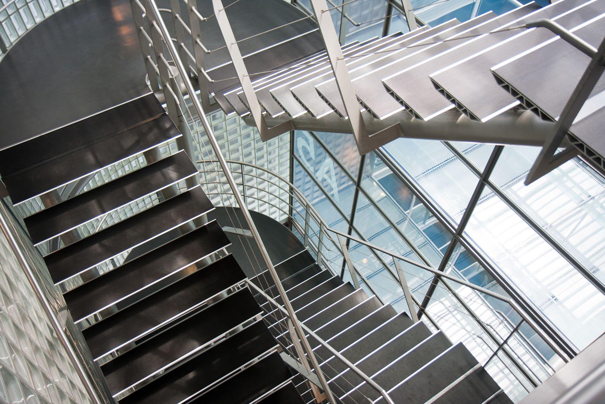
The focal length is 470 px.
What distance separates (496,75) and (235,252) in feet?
16.0

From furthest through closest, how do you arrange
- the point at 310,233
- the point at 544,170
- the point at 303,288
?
the point at 310,233
the point at 303,288
the point at 544,170

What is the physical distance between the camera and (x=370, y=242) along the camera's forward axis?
20.5 ft

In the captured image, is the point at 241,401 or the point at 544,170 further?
the point at 241,401

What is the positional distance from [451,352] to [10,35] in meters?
5.18

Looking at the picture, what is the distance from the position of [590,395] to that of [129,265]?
10.0 feet

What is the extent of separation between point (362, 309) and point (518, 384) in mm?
1783

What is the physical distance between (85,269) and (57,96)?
2.03 metres

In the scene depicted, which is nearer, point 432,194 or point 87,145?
point 87,145

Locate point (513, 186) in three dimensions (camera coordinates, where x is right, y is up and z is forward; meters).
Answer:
(1.76, 0.13, 3.94)

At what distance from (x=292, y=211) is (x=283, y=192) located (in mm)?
436

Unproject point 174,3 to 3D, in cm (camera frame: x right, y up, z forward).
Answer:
(-92, 142, 340)

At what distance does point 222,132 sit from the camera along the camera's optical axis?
6.30 meters

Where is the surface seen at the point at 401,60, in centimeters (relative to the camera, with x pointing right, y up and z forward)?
(57, 82, 275)

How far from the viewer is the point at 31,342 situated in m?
2.15

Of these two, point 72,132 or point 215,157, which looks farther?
point 215,157

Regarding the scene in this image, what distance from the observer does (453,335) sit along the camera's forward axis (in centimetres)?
543

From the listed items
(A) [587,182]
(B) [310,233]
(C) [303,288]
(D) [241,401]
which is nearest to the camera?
(D) [241,401]

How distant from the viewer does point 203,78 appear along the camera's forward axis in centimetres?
379

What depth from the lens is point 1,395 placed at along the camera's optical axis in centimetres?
155

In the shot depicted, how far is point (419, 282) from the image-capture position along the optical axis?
5.80 meters

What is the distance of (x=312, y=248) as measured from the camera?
252 inches

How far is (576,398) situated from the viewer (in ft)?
1.46
